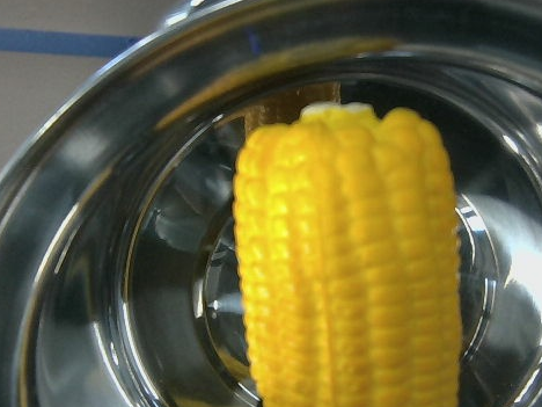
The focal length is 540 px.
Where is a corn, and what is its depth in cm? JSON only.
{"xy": [344, 205], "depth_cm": 11.5}
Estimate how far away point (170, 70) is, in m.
0.12
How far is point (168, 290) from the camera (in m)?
0.23
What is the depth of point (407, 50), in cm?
14.0
